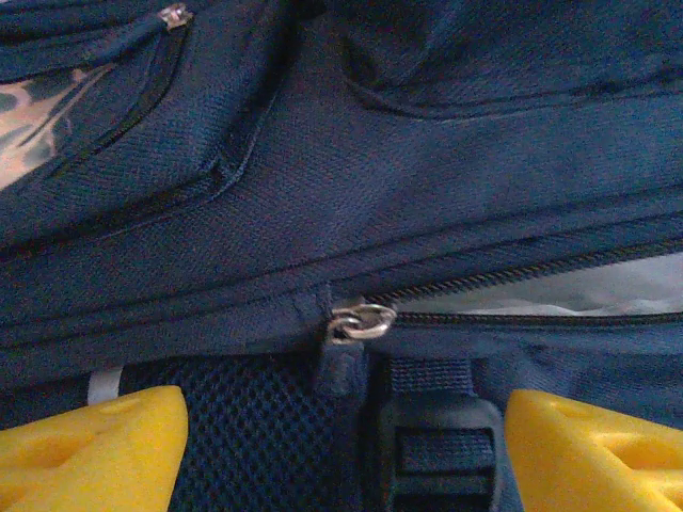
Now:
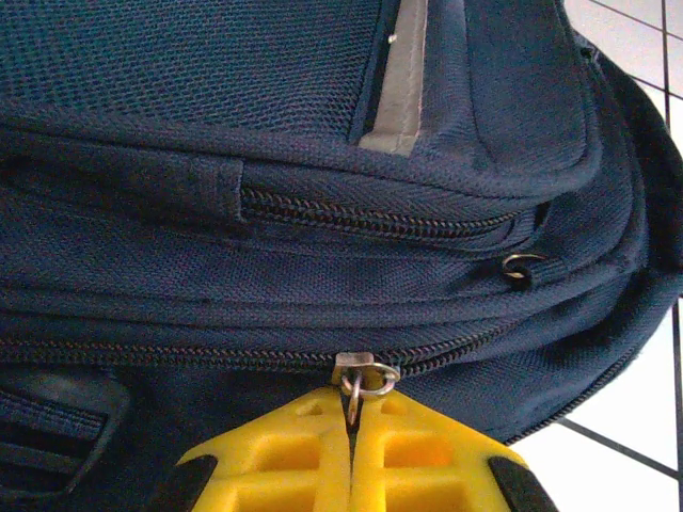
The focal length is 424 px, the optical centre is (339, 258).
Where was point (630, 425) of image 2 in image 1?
out of view
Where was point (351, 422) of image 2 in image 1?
on the gripper
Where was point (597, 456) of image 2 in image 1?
out of view
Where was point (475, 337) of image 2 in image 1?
out of view
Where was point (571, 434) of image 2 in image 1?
out of view
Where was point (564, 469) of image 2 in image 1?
out of view
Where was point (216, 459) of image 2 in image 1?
on the gripper
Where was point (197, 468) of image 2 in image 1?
on the gripper
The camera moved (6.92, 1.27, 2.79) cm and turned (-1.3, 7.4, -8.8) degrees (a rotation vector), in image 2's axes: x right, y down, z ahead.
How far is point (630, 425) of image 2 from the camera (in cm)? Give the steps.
In image 1: out of view, so can't triangulate
Depth by eye: about 18.9 cm
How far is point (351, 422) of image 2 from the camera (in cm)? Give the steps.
In image 1: it moves with the camera, so can't triangulate
Depth by eye: about 7.6 cm
